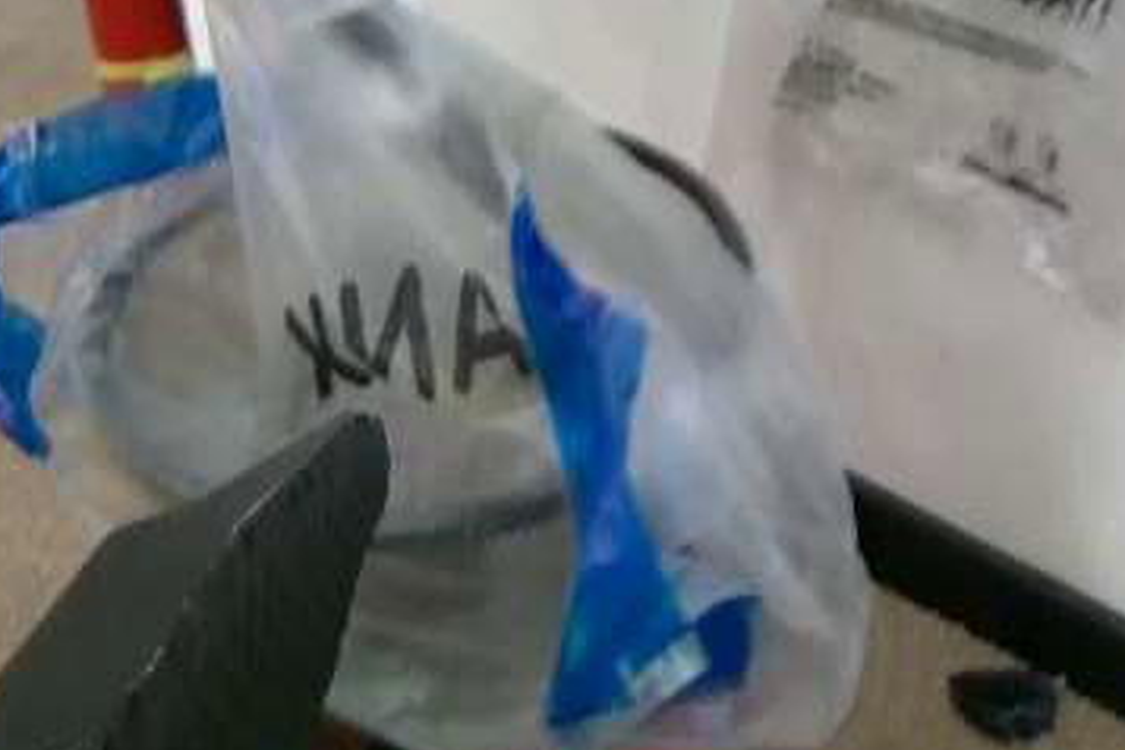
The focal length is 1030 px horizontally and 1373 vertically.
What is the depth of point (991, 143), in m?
0.537
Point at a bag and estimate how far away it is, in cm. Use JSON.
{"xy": [379, 228], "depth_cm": 28.0}
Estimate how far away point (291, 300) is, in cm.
28.8
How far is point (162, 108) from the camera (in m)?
0.389
